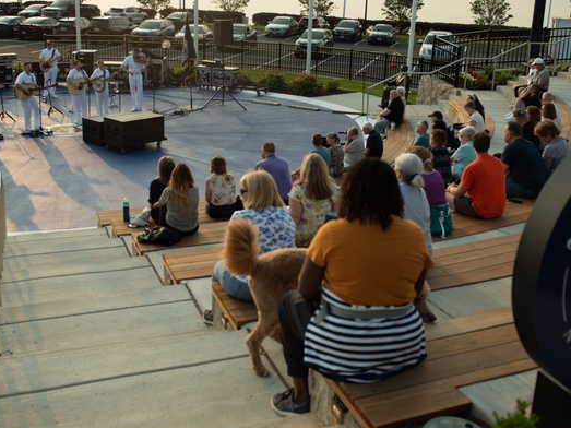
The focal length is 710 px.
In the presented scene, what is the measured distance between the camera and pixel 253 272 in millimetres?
4941

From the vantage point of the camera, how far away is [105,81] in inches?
763

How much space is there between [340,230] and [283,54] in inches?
1290

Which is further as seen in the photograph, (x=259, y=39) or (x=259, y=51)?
(x=259, y=39)

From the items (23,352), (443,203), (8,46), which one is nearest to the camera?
(23,352)

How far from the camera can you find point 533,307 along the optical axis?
3307 mm

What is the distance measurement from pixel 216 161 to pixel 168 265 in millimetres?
2038

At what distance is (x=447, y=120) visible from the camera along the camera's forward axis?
61.1 feet

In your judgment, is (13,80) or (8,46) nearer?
(13,80)

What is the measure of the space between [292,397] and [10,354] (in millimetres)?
2321

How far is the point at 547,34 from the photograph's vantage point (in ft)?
103

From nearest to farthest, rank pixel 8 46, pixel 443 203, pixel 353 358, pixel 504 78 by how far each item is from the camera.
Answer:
pixel 353 358
pixel 443 203
pixel 504 78
pixel 8 46

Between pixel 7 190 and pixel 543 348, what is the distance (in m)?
12.3

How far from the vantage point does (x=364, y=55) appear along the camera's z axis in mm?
32501

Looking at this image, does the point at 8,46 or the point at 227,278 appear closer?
the point at 227,278

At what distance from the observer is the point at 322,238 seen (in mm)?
4088

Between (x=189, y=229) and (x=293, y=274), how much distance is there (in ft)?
13.8

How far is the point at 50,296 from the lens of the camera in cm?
717

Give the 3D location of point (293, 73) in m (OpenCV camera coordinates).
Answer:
(0.32, -5.99, 29.81)

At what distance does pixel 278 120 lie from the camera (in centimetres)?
2053

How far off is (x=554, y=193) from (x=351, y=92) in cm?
2272

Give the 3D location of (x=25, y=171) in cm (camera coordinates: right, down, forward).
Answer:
(-554, -90, 1497)

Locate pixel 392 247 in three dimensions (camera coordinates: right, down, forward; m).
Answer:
(0.60, 0.19, 4.01)
